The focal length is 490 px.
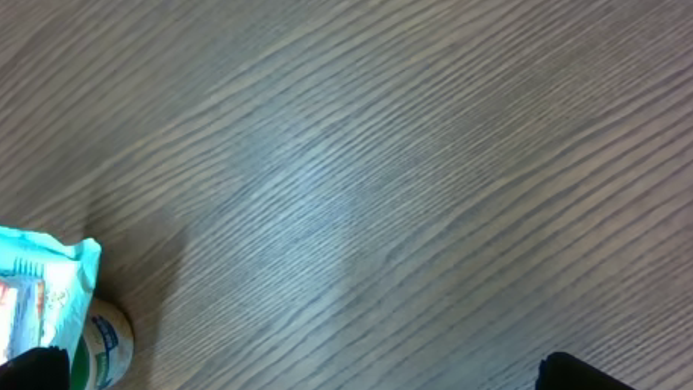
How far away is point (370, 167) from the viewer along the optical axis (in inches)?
13.38

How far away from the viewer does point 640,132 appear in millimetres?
332

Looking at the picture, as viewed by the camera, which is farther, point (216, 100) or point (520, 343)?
point (216, 100)

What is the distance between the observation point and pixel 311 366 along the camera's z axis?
0.33 metres

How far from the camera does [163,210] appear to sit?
345mm

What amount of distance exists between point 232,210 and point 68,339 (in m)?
0.14

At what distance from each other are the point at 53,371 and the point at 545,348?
12.08 inches

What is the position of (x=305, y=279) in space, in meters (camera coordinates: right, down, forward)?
(-0.029, 0.058, 0.337)

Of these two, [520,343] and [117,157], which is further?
[117,157]

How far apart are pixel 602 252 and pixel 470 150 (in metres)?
0.10

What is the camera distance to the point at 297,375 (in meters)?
0.33

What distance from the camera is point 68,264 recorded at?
23.6 cm

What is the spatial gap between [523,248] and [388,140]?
0.370ft

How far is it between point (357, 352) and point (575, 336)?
14.0 centimetres

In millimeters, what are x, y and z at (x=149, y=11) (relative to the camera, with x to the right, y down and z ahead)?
(-148, -138, 356)

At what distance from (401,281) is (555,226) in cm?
10.6

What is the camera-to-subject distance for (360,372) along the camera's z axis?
331 millimetres

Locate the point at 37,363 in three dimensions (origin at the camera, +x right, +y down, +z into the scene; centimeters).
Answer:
(-5.5, 3.0, 8.2)

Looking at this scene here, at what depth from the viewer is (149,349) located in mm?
339

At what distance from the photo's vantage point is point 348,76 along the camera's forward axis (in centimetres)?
34.5
